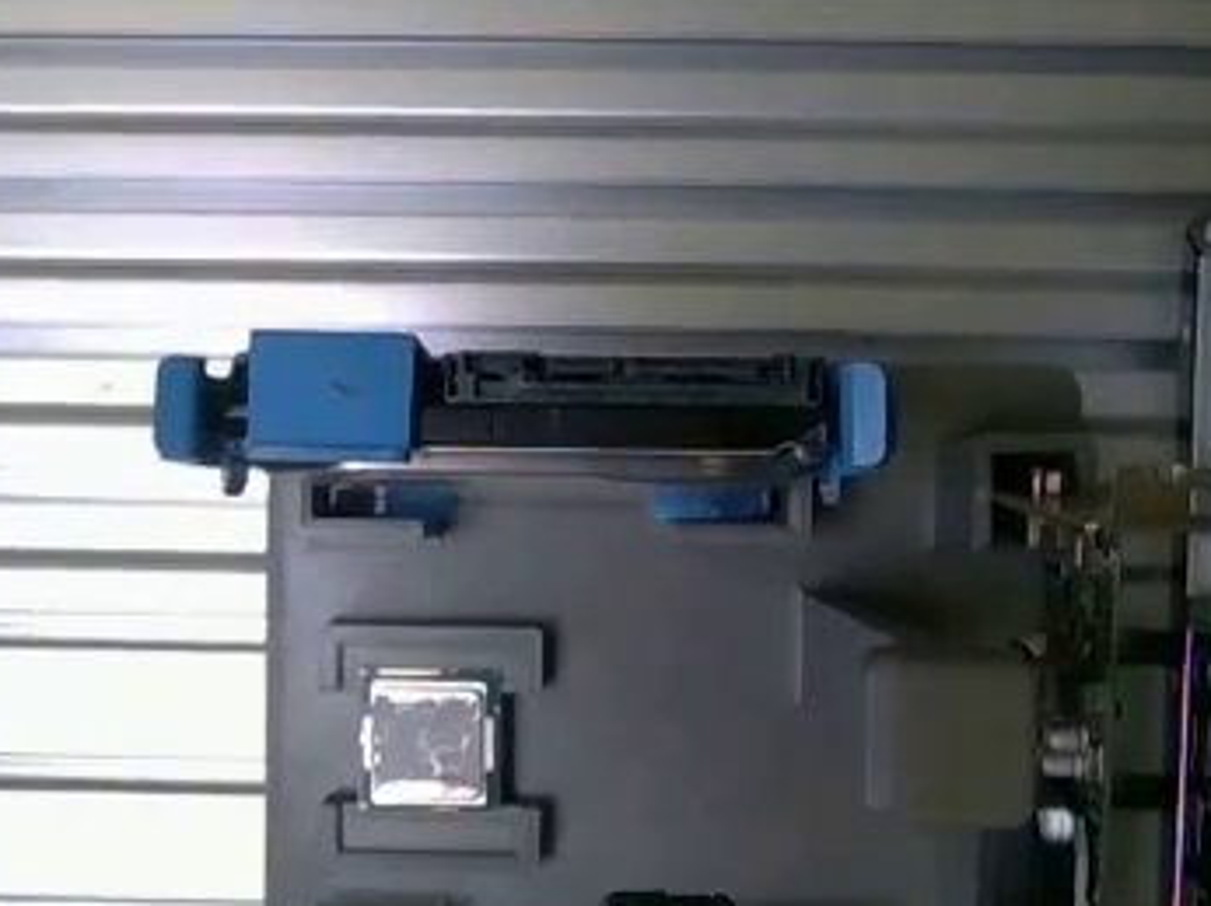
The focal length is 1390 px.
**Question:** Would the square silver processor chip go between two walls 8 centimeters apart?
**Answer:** yes

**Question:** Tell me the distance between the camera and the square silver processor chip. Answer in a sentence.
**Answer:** From where the picture was taken, the square silver processor chip is about 35.8 centimeters away.

